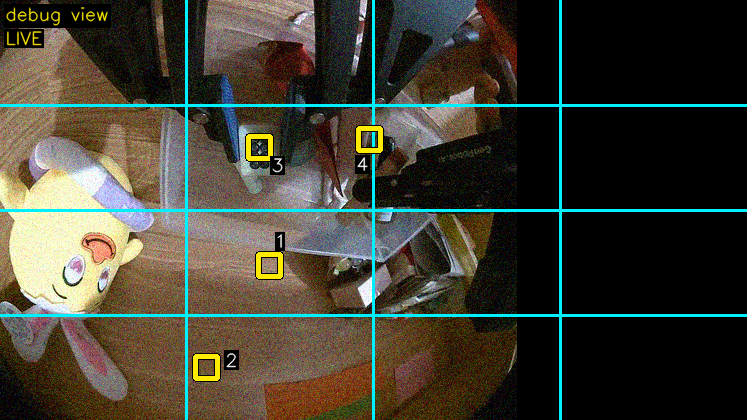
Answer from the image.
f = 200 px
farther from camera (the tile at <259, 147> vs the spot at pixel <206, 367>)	The spot at pixel <206, 367>.
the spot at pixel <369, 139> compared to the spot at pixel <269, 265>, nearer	The spot at pixel <369, 139>.
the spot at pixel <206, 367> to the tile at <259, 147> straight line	24.6 cm.
